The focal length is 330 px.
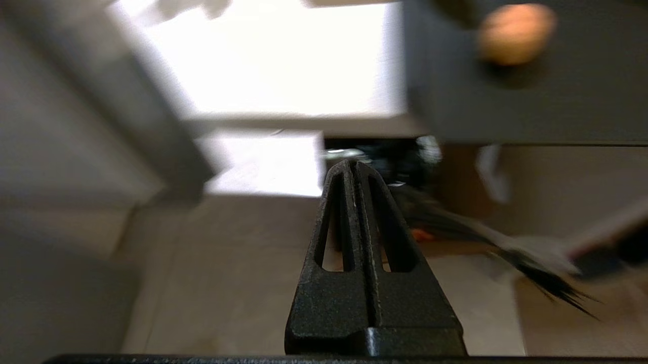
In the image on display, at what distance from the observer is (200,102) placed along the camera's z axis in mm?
469

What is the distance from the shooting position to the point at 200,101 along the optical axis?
471 mm

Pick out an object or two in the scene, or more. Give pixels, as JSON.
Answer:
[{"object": "dark tabletop", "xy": [557, 101]}, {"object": "potato", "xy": [516, 32]}]
